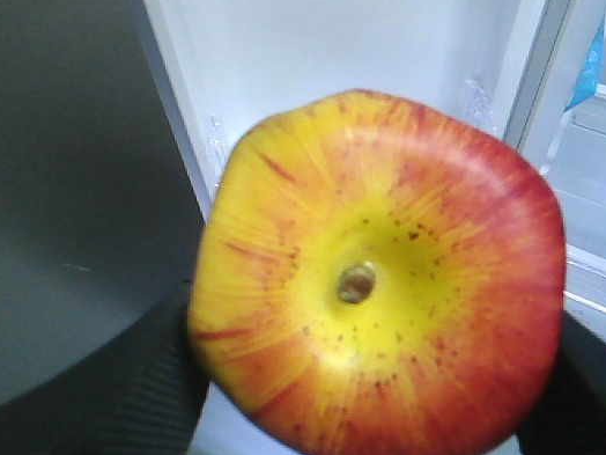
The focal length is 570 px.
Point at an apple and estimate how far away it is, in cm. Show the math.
Pixel: (375, 308)
Edges: (206, 228), (556, 345)
Size in the image = √((556 - 206)² + (345 - 228)²) = 369 px
Actual size ≈ 5.9 cm
Depth = focal length · actual size / size in the image = 570 · 5.9 / 369 = 9.1 cm
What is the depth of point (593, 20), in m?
0.516
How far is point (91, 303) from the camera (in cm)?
122.6
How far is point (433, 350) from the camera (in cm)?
9.2
